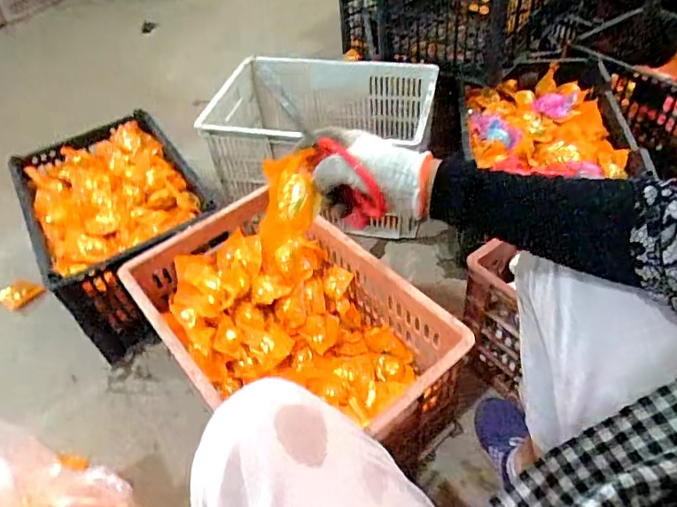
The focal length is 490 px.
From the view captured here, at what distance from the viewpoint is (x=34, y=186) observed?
3.434 ft

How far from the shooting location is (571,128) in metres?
0.98

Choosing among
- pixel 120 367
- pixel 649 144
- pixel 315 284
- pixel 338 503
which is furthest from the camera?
pixel 649 144

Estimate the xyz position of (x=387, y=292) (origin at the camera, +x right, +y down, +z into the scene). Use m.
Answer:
(0.074, 0.059, 0.738)

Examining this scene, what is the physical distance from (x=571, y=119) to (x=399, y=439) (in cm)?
71.4

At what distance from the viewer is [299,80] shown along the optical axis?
3.850 ft

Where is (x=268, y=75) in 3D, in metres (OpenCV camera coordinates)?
(-0.164, -0.420, 1.163)

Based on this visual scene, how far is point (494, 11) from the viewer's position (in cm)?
102.0

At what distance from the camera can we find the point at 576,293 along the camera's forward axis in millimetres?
452

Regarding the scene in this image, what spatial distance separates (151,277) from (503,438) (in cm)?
62.2

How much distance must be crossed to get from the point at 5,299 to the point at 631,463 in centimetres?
116.4

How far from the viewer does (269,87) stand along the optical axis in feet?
3.91

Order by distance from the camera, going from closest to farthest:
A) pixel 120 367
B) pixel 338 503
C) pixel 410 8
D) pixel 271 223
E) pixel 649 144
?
pixel 338 503 → pixel 271 223 → pixel 120 367 → pixel 649 144 → pixel 410 8

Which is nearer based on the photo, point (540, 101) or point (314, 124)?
point (540, 101)

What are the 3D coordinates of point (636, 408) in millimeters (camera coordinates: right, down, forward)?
(250, 130, 412)

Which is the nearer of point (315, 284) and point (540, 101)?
point (315, 284)

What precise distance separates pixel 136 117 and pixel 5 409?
2.246 feet

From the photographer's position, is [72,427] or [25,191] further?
[25,191]

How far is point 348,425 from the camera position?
1.355 feet

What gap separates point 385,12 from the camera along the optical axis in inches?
46.04

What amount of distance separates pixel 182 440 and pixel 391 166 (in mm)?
606

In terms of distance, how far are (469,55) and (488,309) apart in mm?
617

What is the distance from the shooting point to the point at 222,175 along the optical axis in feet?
3.67
